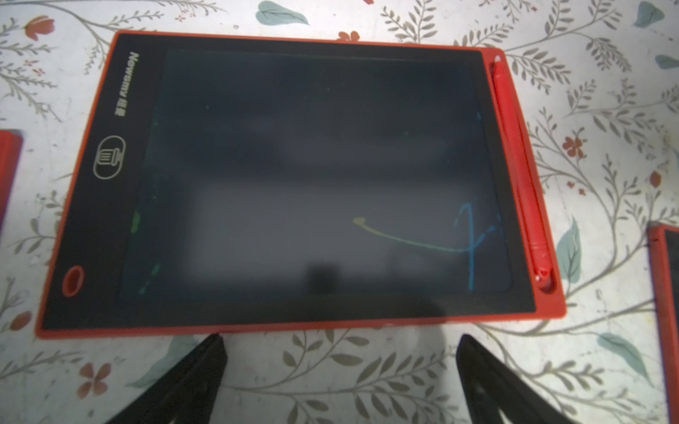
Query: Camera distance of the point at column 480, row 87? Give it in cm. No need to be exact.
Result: ~14cm
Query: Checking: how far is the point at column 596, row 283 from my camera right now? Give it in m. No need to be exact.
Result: ~0.12m
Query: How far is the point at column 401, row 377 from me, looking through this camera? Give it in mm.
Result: ~98mm
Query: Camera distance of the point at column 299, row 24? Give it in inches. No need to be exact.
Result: ~6in
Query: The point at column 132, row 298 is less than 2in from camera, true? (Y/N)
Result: N
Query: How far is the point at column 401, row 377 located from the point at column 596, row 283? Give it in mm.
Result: ~106mm
